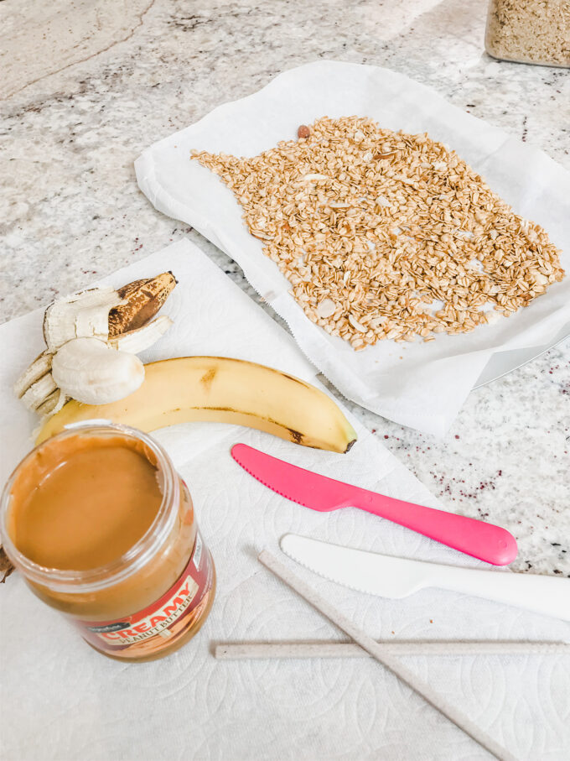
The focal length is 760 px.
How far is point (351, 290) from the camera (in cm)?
56.3
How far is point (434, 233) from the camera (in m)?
0.601
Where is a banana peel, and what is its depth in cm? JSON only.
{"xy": [220, 402], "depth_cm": 46.9}
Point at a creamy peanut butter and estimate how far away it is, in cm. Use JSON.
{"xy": [84, 502], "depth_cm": 34.3}
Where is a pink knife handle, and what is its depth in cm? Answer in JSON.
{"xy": [444, 527], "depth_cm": 42.4}
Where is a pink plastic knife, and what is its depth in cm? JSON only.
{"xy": [377, 504], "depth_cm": 43.4}
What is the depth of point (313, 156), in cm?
66.7
